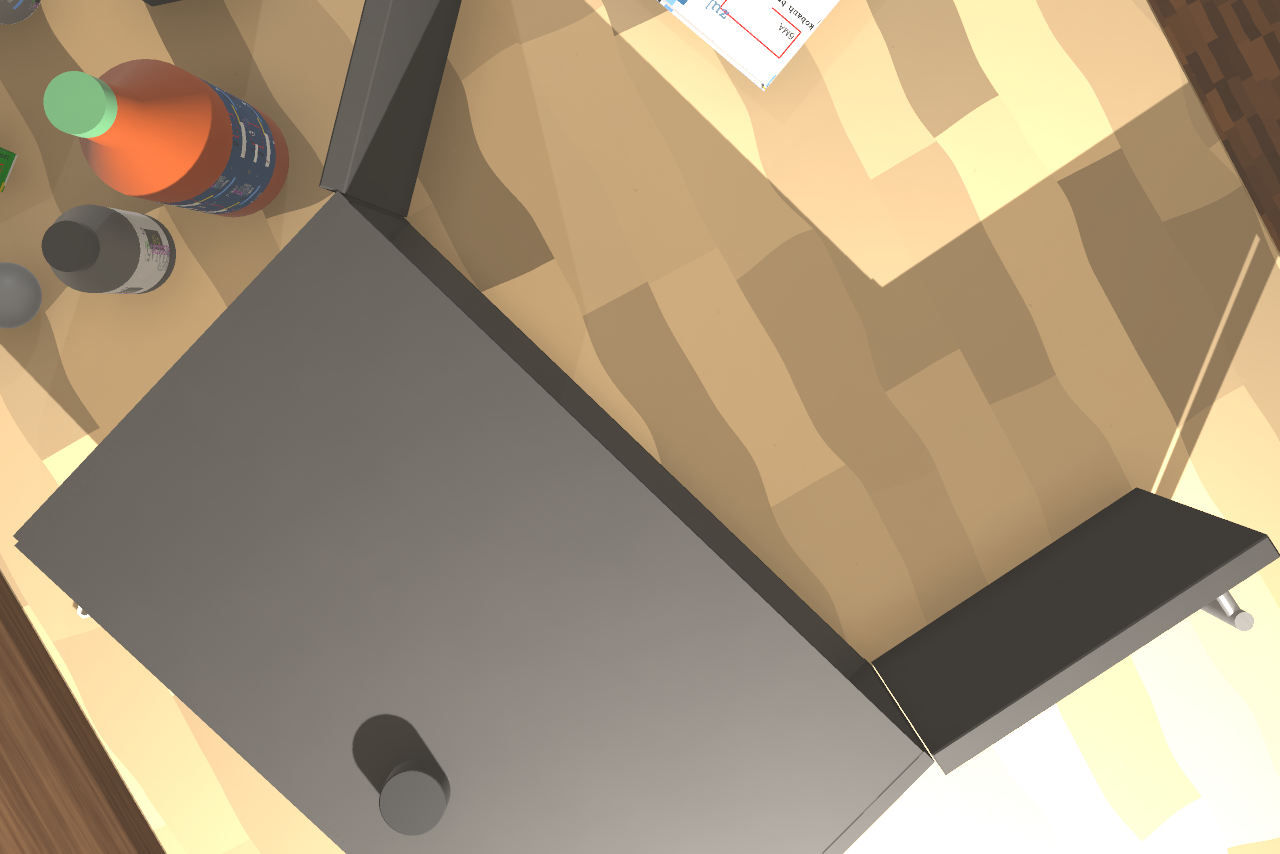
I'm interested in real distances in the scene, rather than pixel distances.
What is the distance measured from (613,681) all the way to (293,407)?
224 mm

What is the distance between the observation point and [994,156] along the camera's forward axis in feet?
3.540

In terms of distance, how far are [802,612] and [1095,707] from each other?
212mm

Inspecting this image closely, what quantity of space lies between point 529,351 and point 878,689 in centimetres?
31.5

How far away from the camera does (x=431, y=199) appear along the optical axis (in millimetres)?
1081

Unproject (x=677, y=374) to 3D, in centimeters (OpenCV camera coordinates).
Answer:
(2.5, -3.5, 108.9)

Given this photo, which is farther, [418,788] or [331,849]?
[331,849]

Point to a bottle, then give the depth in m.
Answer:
(171, 137), 0.861 m

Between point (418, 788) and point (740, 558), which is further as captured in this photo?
point (740, 558)

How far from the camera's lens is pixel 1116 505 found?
3.550 ft

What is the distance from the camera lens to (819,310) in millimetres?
1086

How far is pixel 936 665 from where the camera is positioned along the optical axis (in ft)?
3.303

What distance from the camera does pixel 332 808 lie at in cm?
87.4

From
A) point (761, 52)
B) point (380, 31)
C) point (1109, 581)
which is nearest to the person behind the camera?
point (380, 31)

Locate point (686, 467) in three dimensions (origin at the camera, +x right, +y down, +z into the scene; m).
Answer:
(0.031, 0.027, 1.094)

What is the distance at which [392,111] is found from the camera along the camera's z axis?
0.926 meters

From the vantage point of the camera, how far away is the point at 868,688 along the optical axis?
104.2cm

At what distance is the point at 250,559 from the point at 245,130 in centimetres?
26.5
